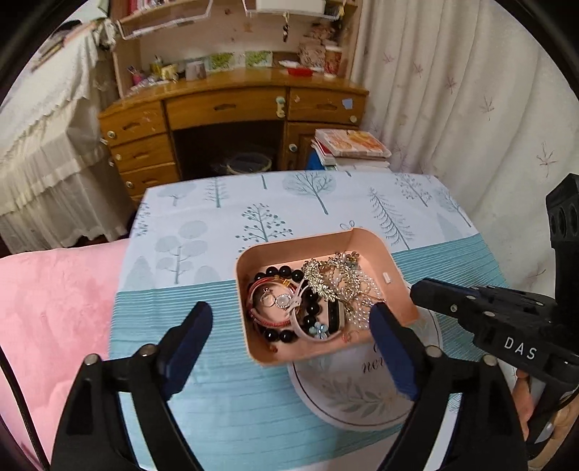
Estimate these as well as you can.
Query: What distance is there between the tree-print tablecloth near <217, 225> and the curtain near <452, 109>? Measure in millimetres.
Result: roughly 670 mm
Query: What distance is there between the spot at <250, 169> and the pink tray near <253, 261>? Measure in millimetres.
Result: roughly 966 mm
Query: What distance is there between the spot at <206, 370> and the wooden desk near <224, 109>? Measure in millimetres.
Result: roughly 874 mm
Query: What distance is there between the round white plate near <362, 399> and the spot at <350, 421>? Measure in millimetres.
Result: roughly 28 mm
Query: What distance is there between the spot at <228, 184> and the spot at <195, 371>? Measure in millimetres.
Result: roughly 300 mm
